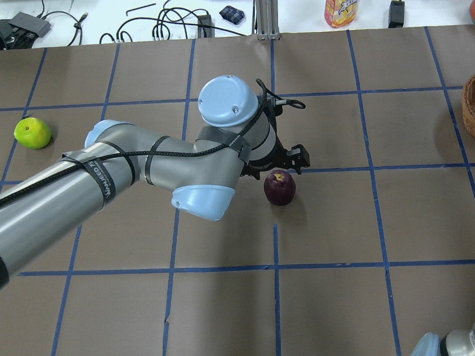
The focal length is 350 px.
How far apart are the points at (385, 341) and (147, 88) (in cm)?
90.2
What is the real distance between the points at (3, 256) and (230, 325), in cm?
52.0
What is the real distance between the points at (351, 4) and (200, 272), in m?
0.94
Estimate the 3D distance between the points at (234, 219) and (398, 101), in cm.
55.1
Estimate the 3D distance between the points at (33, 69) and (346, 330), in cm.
117.0
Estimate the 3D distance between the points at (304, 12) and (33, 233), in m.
1.15
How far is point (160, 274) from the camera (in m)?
0.80
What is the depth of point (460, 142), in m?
0.89
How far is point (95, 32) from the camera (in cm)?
122.9
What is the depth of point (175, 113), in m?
0.98
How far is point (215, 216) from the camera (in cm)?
46.5
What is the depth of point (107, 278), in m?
0.80
